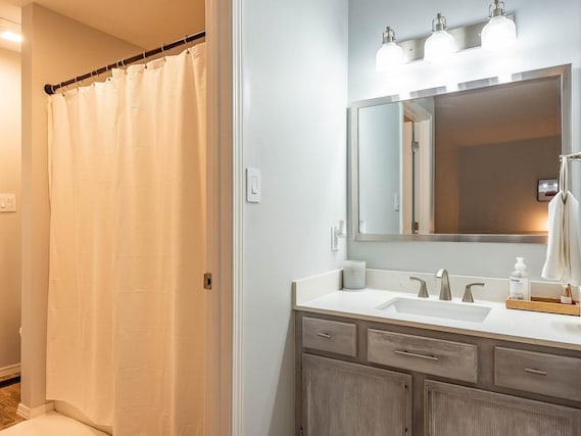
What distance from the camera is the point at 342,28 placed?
2.20m

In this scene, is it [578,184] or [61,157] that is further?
[61,157]

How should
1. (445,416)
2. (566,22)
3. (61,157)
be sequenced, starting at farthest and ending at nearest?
1. (61,157)
2. (566,22)
3. (445,416)

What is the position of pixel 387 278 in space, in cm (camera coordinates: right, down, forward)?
(53, 33, 210)

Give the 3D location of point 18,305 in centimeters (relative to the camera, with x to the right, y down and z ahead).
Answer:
(-206, 67, 303)

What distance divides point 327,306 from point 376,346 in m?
0.27

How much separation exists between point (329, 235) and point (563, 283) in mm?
1050

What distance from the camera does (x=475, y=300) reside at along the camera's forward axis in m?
1.85

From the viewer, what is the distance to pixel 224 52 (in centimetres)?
143

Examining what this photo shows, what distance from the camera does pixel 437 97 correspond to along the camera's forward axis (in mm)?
1980

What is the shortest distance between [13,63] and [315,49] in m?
2.52

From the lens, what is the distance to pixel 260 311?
1550 millimetres

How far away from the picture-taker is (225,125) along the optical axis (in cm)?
144

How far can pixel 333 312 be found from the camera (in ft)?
5.40

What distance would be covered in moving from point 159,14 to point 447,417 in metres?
2.69

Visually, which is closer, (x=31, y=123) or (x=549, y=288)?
(x=549, y=288)

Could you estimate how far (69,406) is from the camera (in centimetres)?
233

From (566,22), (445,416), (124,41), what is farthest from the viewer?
(124,41)

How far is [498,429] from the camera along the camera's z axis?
133 centimetres

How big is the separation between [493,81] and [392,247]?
0.95 metres

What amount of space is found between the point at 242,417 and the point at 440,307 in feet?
3.25

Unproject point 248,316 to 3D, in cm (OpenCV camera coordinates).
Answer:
(-16, 37, 149)

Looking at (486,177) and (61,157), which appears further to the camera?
(61,157)
